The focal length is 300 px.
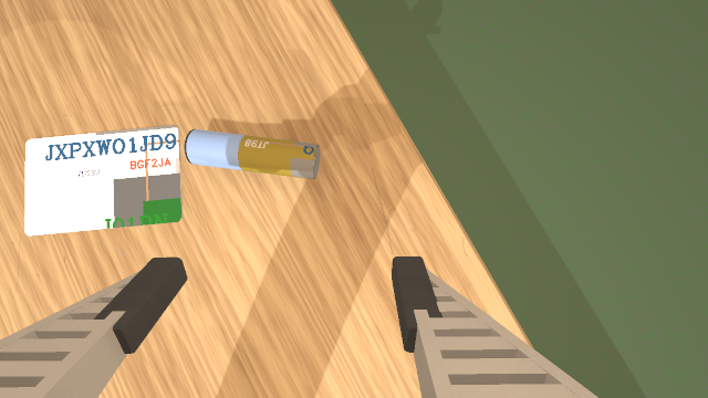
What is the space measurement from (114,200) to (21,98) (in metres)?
0.08

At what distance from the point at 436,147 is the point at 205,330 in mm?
735

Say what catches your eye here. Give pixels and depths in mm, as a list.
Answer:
- battery (252, 154): 147 mm
- card (103, 180): 165 mm

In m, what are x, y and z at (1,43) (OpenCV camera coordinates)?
(-0.204, -0.090, 0.174)

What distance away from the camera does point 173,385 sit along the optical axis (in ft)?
0.51

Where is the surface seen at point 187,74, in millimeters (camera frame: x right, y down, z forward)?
(-95, -71, 171)

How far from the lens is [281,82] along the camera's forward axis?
16.9 cm

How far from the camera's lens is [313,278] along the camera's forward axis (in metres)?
0.16

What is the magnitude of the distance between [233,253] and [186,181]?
1.88 inches

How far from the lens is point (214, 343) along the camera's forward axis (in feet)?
0.51

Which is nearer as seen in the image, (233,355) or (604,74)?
(233,355)

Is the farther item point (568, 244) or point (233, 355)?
point (568, 244)

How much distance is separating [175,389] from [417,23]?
93.3cm

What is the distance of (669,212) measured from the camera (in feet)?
2.53

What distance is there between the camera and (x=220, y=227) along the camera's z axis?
0.532ft

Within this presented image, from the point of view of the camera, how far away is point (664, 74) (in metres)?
0.81

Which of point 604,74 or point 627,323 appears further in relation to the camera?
point 604,74

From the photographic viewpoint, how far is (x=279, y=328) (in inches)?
6.17
